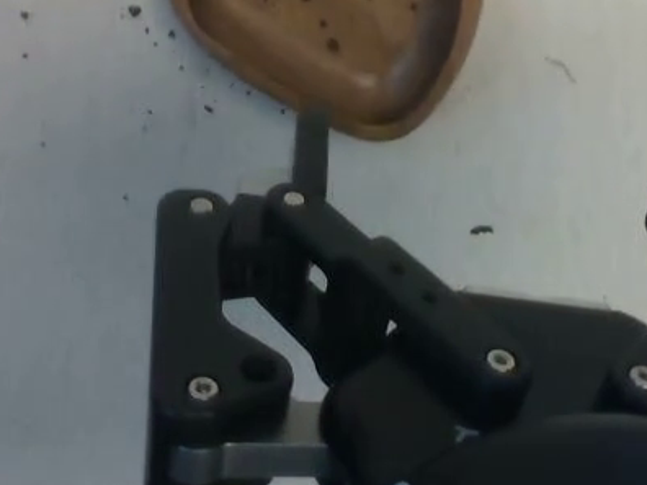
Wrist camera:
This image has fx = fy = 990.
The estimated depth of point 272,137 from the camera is 36.8cm.
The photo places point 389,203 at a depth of 39.0cm.
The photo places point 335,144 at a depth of 37.1cm.
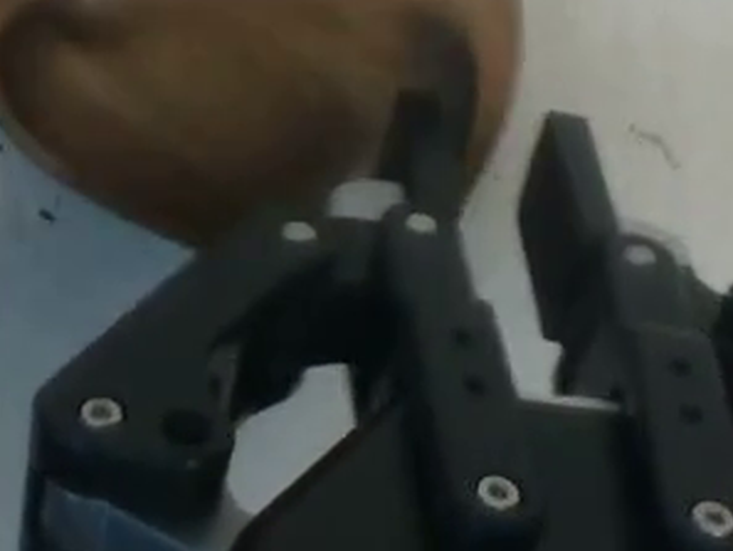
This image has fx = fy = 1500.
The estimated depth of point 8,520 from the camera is 36.1cm.
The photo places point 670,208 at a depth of 33.3cm.
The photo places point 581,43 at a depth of 30.5cm.
